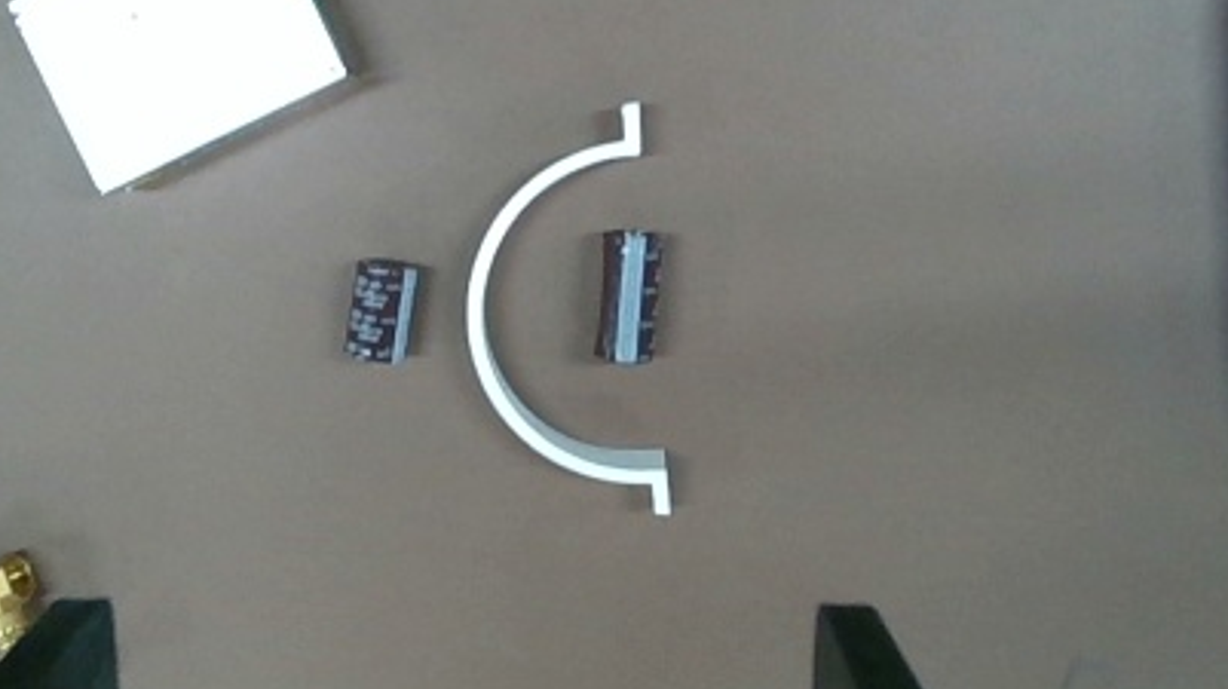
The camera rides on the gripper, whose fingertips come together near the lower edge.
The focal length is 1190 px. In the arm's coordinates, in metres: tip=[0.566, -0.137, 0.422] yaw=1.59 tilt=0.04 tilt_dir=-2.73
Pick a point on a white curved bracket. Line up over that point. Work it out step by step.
White curved bracket: pixel (623, 466)
Spot straight below the gripper: (534, 302)
Offset right in the image: about 0.042 m
Offset up in the image: about -0.080 m
Image right, in the arm's axes = (cos(yaw), sin(yaw)) = (cos(1.59), sin(1.59)) = (-0.019, 1.000)
Image up, in the arm's axes = (-sin(yaw), cos(yaw)) = (-1.000, -0.019)
Move = offset right * image right + offset up * image up = 0.042 * (-0.019, 1.000) + (-0.080) * (-1.000, -0.019) = (0.079, 0.044) m
Goal = tip + move = (0.566, -0.137) + (0.079, 0.044) = (0.645, -0.093) m
Length of the move = sqrt(0.079^2 + 0.044^2) = 0.090 m
Lined up already (within 0.02 m)? 0.090 >= 0.02, so no
